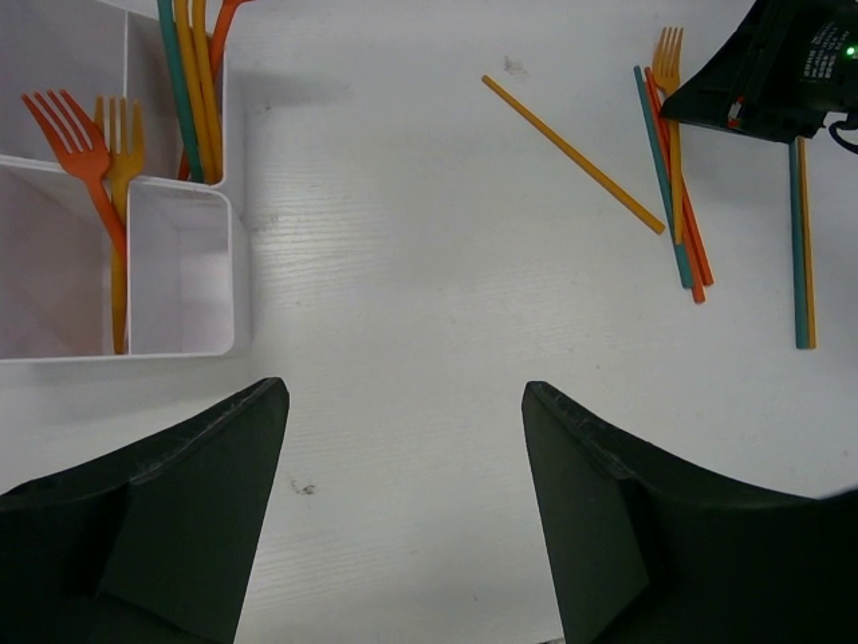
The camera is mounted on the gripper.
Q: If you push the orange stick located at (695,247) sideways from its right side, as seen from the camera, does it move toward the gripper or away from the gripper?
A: toward the gripper
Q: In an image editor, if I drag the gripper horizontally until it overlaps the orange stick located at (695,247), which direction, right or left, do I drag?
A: right
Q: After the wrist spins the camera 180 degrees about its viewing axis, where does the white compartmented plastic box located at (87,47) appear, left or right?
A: right
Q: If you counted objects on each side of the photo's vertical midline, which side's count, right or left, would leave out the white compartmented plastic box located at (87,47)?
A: right
